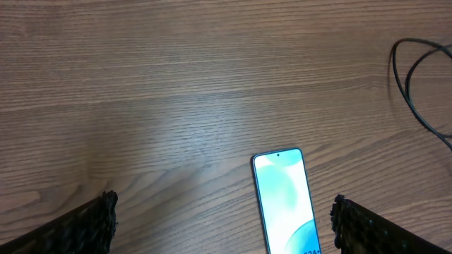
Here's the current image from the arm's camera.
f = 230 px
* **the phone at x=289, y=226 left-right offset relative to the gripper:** 8.5 cm to the right.
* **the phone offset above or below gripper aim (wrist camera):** 18.2 cm down.
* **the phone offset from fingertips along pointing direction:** 14.5 cm.
